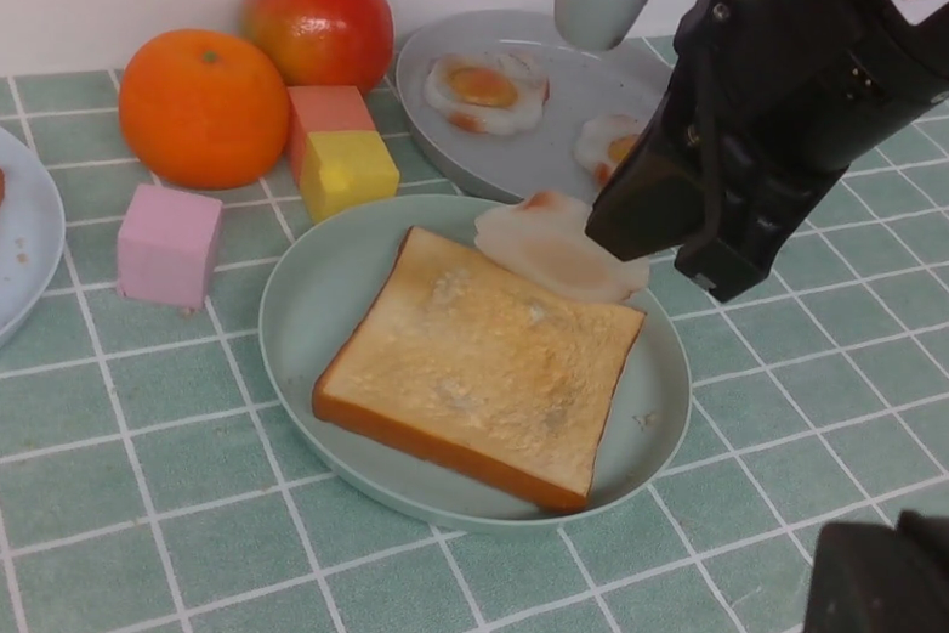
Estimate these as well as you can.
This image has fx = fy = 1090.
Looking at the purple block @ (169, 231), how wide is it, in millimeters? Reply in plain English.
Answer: To fit around the purple block @ (169, 231), the fingers should spread 39 millimeters.
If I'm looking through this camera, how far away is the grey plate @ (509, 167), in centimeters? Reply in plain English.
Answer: Seen from the camera, the grey plate @ (509, 167) lies at a depth of 60.7 centimeters.
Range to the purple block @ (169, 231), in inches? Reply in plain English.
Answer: The purple block @ (169, 231) appears at a camera distance of 18.0 inches.
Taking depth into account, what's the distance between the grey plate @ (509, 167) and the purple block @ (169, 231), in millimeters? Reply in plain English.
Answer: The straight-line distance between the grey plate @ (509, 167) and the purple block @ (169, 231) is 215 millimeters.
